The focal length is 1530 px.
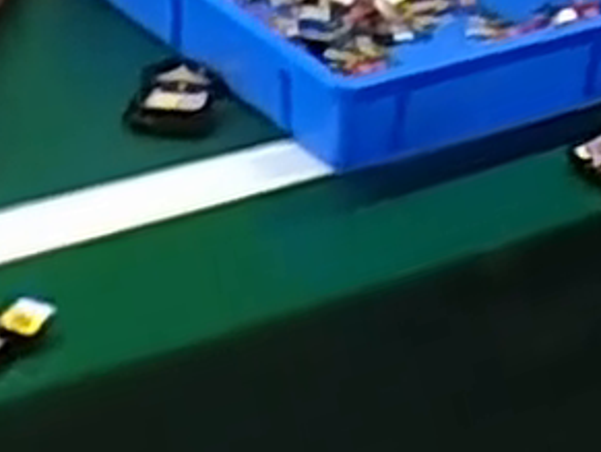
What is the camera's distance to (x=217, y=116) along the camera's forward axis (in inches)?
35.09

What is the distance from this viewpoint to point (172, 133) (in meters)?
0.879

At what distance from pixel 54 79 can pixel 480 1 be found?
315 mm

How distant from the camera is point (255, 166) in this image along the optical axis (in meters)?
0.849

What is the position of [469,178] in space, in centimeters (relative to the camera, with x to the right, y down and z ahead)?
(9.5, -2.7, 86.1)

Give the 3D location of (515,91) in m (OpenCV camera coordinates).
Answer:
(0.124, -0.078, 0.891)

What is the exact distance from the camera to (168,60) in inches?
37.54

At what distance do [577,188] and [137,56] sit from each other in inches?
11.24

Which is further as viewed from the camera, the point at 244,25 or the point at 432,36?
the point at 432,36

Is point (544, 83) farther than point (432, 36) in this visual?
No

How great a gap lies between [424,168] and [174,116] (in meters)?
0.147

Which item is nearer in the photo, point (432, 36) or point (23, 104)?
point (23, 104)

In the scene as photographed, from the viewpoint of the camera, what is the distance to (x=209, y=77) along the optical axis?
0.941 meters

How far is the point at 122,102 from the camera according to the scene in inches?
35.24

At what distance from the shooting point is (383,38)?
3.241 ft

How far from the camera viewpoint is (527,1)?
3.389 feet

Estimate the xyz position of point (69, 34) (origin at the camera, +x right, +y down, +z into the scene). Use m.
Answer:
(-0.151, -0.125, 0.991)

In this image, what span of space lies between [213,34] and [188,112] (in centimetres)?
6.6

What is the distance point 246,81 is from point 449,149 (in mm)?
128

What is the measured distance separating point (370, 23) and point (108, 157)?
227mm

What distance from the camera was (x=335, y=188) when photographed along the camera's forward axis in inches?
33.75
